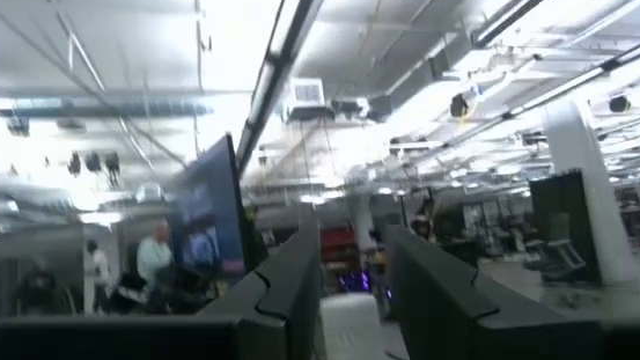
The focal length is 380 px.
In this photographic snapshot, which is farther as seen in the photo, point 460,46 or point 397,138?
point 397,138

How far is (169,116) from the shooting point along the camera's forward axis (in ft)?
15.452

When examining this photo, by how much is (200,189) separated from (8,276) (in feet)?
14.132

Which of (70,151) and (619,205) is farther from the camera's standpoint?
(70,151)

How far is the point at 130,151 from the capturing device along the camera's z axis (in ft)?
17.142

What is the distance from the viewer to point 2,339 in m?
0.035

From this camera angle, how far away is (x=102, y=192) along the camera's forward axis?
523.4cm

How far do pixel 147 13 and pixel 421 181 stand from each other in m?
4.061

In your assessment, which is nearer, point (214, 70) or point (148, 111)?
point (214, 70)

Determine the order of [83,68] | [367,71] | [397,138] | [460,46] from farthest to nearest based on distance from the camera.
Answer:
[397,138] → [367,71] → [460,46] → [83,68]

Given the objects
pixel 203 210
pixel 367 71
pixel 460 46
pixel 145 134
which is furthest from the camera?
pixel 145 134

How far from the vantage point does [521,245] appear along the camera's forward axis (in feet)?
16.657

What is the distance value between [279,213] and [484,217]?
2898 mm

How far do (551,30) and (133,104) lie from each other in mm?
4826

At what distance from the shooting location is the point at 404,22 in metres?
3.790

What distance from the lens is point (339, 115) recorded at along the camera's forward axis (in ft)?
16.937

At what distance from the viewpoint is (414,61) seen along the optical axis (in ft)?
14.591

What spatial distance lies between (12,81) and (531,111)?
6.264 m

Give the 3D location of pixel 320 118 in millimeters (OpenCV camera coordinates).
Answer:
(0, -843, 5138)

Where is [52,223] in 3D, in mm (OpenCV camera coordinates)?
(-3439, 564, 4771)

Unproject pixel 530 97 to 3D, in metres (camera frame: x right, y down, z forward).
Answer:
(2.857, -1.117, 5.058)

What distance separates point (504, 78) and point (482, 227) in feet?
6.535

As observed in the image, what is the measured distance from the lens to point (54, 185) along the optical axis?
5066 mm
